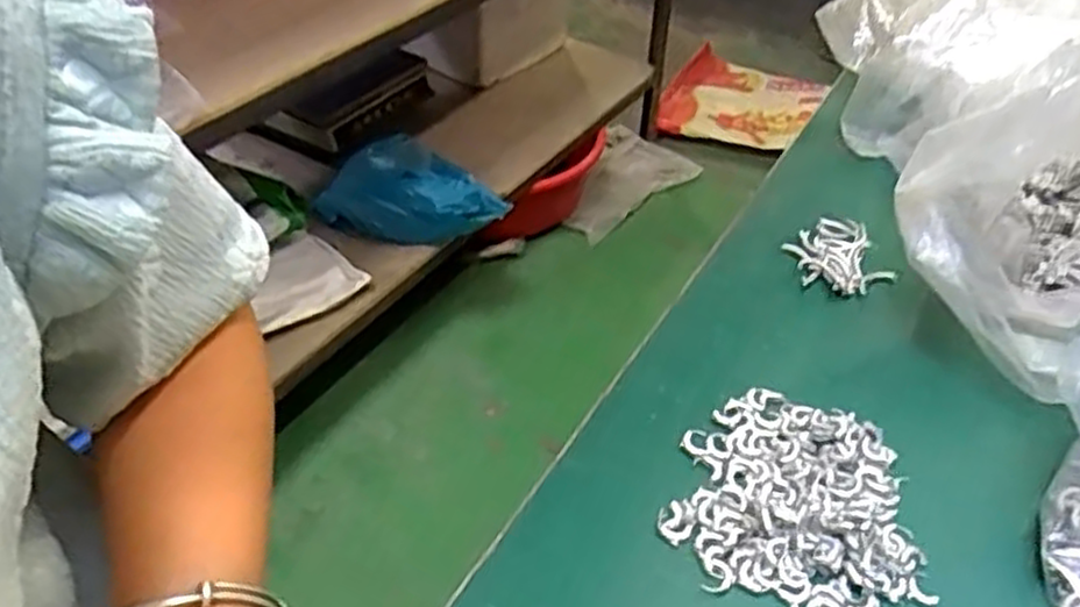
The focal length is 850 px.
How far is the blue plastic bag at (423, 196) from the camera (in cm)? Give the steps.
Endpoints: (312, 204), (511, 205)
Real span ≈ 31.6 cm
Apparent span = √((511 − 312)² + (205 − 204)²) = 199 px
Distance = focal length × real span / apparent span = 850 × 31.6 / 199 = 135.0 cm
